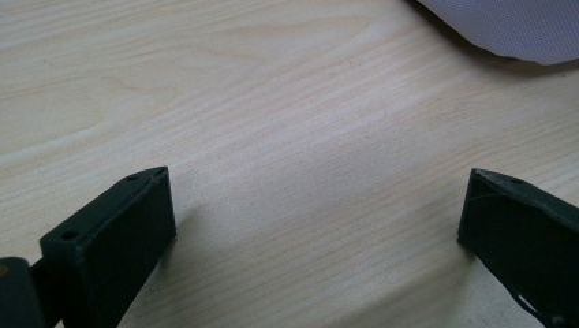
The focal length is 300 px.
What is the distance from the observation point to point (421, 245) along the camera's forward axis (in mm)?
99

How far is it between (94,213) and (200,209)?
0.144ft

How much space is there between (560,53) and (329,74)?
0.09m

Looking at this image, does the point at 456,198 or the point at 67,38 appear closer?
the point at 456,198

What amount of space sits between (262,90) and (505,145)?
100 millimetres

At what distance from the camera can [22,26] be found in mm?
144

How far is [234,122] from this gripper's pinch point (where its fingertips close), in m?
0.04

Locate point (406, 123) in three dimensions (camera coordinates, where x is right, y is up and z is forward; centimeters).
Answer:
(4.7, 1.6, 11.9)

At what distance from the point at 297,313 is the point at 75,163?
98 millimetres

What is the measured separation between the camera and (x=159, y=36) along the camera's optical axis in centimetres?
14.1

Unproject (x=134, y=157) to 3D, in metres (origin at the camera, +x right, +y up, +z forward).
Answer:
(-0.060, 0.002, 0.113)

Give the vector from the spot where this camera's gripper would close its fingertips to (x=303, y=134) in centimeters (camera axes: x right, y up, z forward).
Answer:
(-0.4, 1.9, 0.4)

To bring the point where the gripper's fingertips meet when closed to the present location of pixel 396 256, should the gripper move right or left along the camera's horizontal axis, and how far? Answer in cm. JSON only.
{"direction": "right", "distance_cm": 2.6}

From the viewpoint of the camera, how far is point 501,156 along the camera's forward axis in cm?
11.3

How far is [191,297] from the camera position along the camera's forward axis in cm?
9.3

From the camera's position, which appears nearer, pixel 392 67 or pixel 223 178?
pixel 223 178

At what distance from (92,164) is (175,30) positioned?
74 mm

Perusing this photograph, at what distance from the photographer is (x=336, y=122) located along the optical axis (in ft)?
0.39

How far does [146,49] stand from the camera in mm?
137

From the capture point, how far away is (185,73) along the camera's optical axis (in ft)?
0.43

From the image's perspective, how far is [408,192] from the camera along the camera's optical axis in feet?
0.35

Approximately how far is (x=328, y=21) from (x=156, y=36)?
3.28 inches

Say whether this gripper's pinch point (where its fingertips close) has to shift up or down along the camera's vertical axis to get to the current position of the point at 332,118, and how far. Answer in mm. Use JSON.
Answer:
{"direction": "up", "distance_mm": 26}

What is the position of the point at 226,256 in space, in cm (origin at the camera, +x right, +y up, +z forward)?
(-2.1, -3.0, 9.8)
